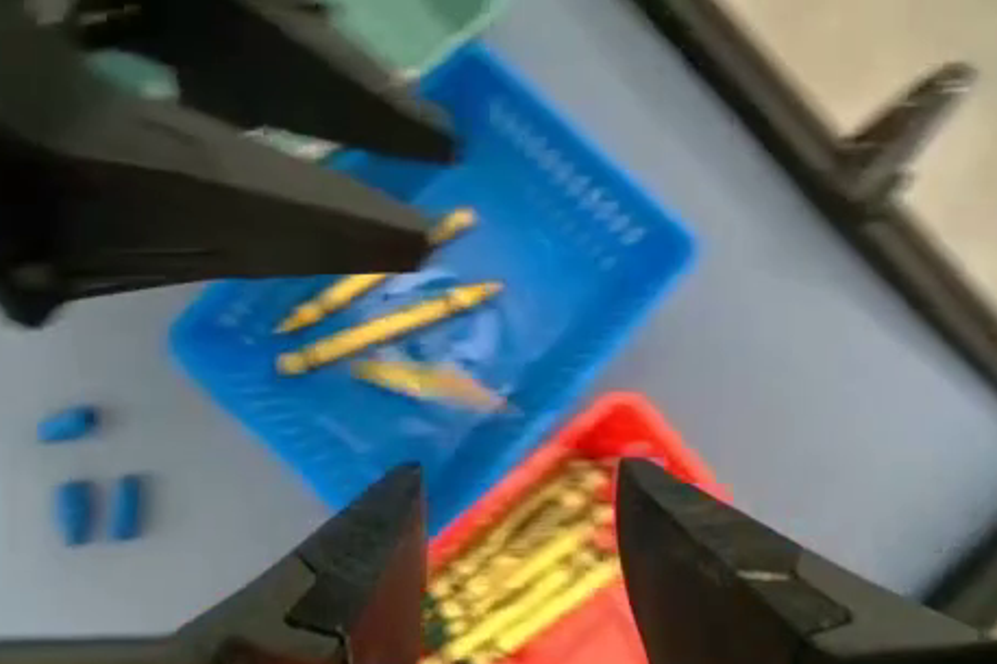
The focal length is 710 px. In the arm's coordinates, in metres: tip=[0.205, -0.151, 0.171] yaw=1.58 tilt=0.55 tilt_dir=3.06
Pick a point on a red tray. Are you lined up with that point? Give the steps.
Red tray: pixel (554, 647)
Spot straight below the gripper: (463, 511)
Gap right in the image ≈ 0.039 m
Gap up in the image ≈ -0.051 m
Image right, in the arm's axes = (cos(yaw), sin(yaw)) = (cos(1.58), sin(1.58)) = (-0.009, 1.000)
Image up, in the arm's axes = (-sin(yaw), cos(yaw)) = (-1.000, -0.009)
Move = gap right · image right + gap up · image up = 0.039 · (-0.009, 1.000) + (-0.051) · (-1.000, -0.009) = (0.051, 0.039) m
Goal = tip + move = (0.205, -0.151) + (0.051, 0.039) = (0.256, -0.112) m
Distance to move = √(0.051² + 0.039²) = 0.064 m
Lined up (within 0.02 m)? 0.064 ≥ 0.02, so no
